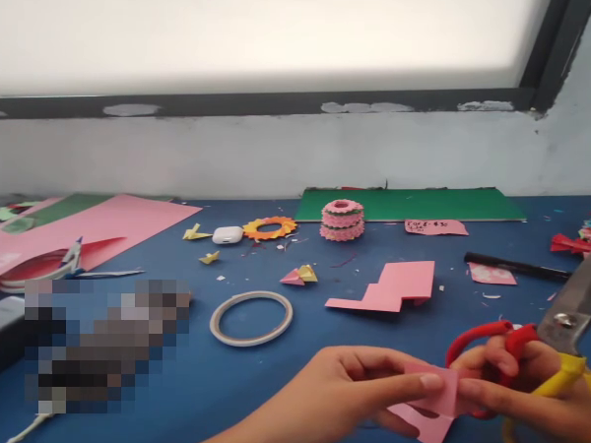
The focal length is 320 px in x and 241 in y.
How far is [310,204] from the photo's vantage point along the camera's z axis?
60.9 centimetres

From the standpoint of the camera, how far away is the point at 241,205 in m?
0.650

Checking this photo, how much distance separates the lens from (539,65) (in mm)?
471

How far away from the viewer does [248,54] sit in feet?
1.780

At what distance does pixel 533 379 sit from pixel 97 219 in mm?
693

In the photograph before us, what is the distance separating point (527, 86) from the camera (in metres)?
0.500

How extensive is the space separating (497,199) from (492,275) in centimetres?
26.9

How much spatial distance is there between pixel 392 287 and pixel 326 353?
185 millimetres

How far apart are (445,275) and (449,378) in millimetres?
250

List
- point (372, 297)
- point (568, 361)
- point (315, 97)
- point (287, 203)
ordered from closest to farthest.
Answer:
point (568, 361) < point (372, 297) < point (315, 97) < point (287, 203)

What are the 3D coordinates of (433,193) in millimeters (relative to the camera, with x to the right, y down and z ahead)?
(275, -75, 605)

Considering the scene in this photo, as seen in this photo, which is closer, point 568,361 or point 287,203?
point 568,361

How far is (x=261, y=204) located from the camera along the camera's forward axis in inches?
25.40

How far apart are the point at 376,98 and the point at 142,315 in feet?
1.763

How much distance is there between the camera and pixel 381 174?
622mm

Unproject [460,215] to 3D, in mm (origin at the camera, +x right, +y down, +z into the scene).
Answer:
(286, -16, 517)

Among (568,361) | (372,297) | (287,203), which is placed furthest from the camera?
(287,203)

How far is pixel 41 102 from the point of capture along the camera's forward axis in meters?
0.652

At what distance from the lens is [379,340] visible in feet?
1.027

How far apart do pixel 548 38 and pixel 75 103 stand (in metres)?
0.775

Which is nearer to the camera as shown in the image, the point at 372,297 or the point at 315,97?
the point at 372,297

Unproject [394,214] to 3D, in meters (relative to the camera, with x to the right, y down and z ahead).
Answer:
(0.173, -0.017, 0.541)

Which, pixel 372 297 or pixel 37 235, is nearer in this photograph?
pixel 372 297
